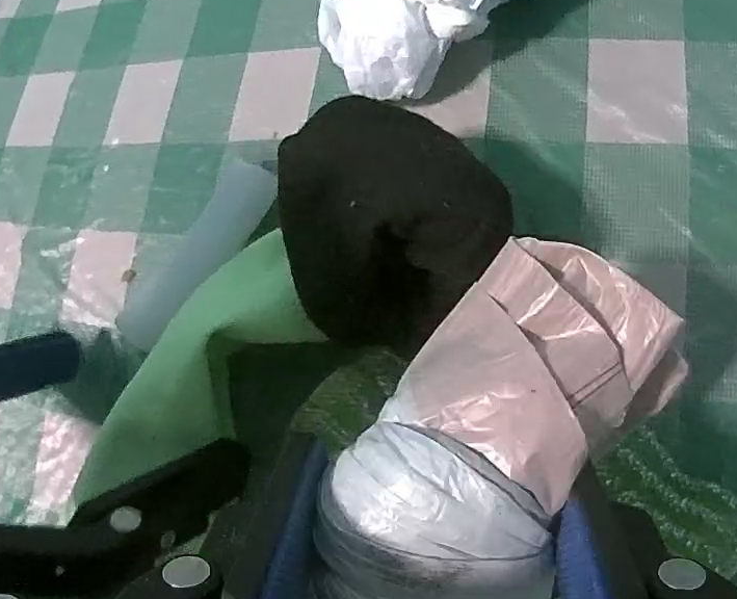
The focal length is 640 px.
### Okay, pixel 514,295 versus pixel 22,289: which one's closer to the camera?
Pixel 514,295

### From the camera, how far is pixel 214,476? I need it in metres.
0.158m

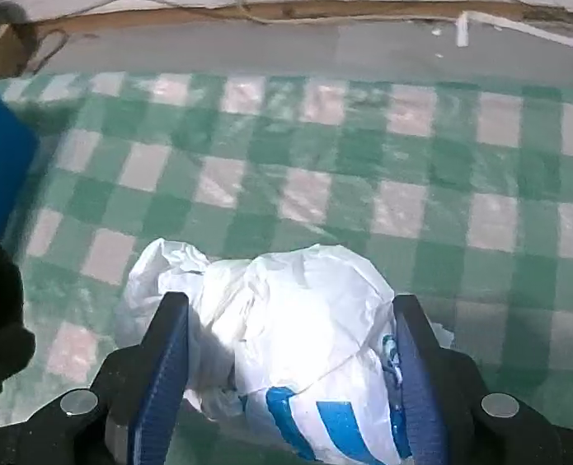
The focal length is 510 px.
### Okay, pixel 285,237 versus pixel 151,45: which one's closer to the camera?
Pixel 285,237

### From the camera, how far is pixel 114,464? I need it in metres.
0.069m

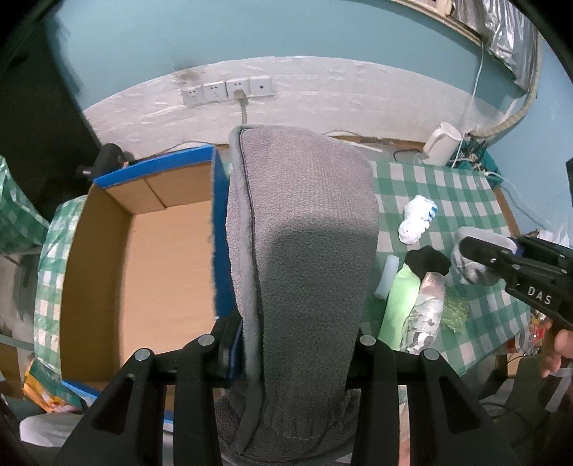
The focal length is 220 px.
### Okay, pixel 243,354 versus pixel 292,162: which one's closer to the camera?
Pixel 243,354

### From the camera, how far is pixel 365,61? I need it in metres.
0.554m

